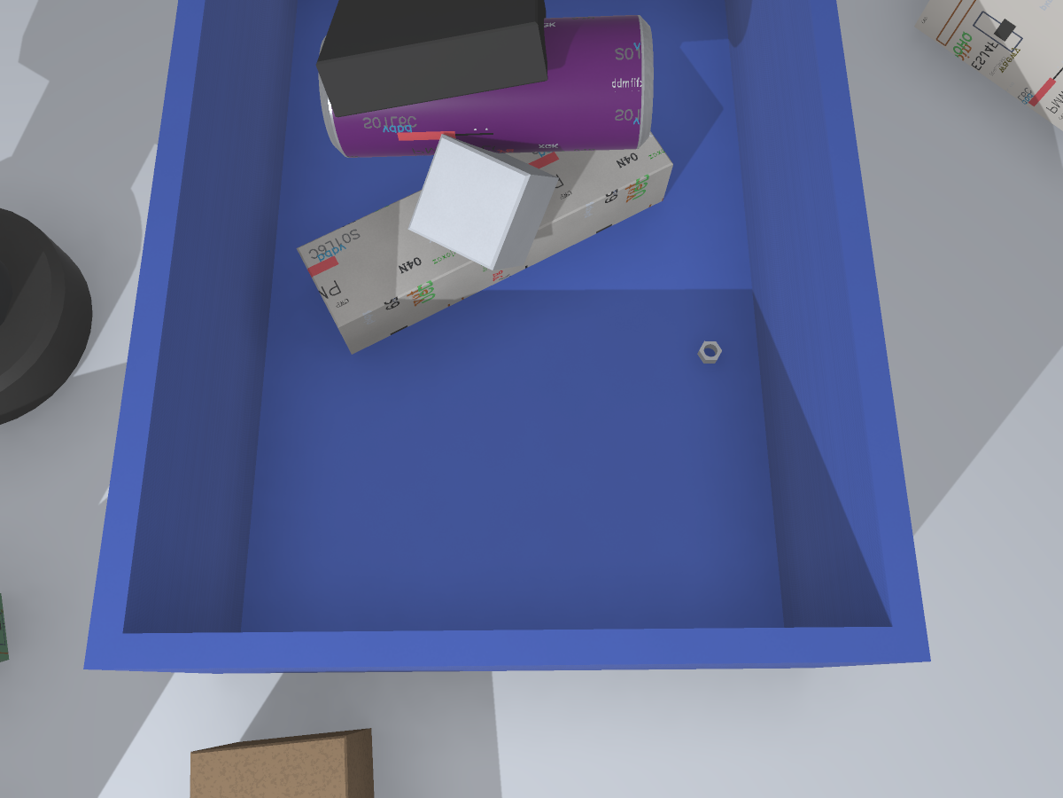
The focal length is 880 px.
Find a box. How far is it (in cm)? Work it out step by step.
Pixel: (429, 50)
Opposite edges: (318, 58), (546, 58)
Apparent span = 546 - 318 = 228 px
Physical span ≈ 8.6 cm
Depth = focal length · physical span / apparent span = 880 · 8.6 / 228 = 33.2 cm
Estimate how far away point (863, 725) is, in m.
0.377
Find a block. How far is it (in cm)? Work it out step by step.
Pixel: (482, 204)
Opposite edges: (425, 181), (538, 228)
Apparent span = √((538 - 425)² + (228 - 181)²) = 122 px
Physical span ≈ 5.3 cm
Depth = focal length · physical span / apparent span = 880 · 5.3 / 122 = 38.2 cm
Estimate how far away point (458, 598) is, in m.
0.390
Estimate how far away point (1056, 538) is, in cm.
40.3
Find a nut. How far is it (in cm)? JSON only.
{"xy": [711, 346], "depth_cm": 42.4}
